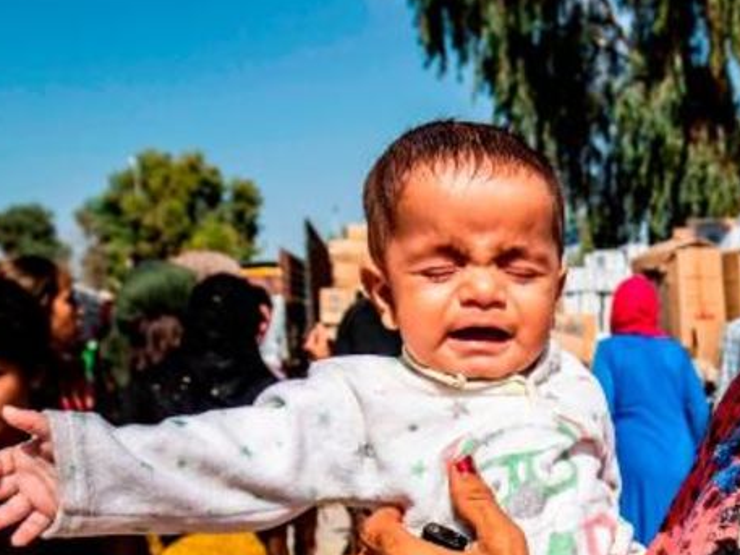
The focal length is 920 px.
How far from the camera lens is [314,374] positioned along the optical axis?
1.48m

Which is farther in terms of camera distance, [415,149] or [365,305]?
[365,305]

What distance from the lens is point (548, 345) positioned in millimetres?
1621

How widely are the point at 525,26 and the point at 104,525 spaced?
15.4 meters

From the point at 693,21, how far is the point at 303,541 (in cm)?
1286

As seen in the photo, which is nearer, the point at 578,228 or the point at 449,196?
the point at 449,196

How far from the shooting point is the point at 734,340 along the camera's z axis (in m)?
5.93

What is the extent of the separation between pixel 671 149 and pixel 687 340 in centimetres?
602

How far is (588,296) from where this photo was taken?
11.3 meters

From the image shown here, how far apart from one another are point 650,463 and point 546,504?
3.44m

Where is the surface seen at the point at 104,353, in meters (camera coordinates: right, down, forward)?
(-2.00, 0.60, 7.27)

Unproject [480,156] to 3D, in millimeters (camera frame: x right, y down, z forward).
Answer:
(177, -191, 1469)

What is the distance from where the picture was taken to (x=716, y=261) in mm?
9626

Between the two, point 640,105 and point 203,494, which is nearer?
point 203,494

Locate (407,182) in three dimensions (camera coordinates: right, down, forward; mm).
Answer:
(63, -150, 1485)

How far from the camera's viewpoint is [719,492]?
121 cm

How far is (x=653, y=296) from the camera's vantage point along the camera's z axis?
4.99 meters

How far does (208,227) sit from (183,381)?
4218 cm

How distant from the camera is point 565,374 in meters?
1.59

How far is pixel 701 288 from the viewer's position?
9.63 m

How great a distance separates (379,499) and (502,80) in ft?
49.8

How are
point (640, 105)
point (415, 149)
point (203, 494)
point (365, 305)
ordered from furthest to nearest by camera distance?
point (640, 105) → point (365, 305) → point (415, 149) → point (203, 494)

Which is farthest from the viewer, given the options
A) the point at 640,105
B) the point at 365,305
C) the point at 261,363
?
the point at 640,105
